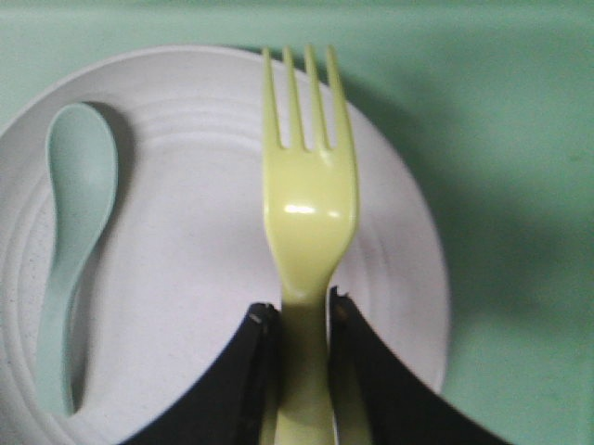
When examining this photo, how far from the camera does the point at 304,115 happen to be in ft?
0.502

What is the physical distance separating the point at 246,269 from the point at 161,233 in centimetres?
4.4

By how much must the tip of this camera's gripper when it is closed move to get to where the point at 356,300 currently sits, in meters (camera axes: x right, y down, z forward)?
(0.025, 0.008, 0.090)

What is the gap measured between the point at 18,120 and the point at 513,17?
8.82 inches

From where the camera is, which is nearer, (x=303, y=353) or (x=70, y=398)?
(x=303, y=353)

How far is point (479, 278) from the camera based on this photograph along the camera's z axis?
200 millimetres

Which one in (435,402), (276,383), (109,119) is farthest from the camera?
(109,119)

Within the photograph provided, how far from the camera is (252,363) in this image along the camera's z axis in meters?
0.083

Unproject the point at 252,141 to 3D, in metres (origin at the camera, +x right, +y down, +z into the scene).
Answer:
(-0.019, -0.033, 0.211)

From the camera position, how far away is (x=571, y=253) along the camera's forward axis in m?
0.194

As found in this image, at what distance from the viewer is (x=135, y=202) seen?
0.718 ft

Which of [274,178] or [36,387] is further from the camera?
[36,387]

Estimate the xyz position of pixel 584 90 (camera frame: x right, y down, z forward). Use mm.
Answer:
(121, -51, 193)

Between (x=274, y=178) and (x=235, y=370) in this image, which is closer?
(x=235, y=370)

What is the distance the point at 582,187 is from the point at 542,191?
16 mm

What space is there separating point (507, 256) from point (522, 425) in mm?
72

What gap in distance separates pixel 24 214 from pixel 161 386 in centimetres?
10.7

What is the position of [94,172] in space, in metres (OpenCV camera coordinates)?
(-0.096, -0.019, 0.221)

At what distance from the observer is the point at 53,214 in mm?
225

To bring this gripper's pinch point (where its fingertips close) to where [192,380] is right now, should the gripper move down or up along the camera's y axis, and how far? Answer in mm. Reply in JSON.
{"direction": "down", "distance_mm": 47}

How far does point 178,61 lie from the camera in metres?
0.197

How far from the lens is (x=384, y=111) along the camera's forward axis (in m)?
0.204

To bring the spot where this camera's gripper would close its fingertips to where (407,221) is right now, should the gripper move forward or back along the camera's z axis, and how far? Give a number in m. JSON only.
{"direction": "forward", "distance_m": 0.077}

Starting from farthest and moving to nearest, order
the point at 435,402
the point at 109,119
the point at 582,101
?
the point at 109,119 > the point at 582,101 > the point at 435,402

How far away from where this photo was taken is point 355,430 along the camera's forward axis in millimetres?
76

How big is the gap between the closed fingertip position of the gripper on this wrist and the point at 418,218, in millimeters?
93

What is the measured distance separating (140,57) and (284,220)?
121 millimetres
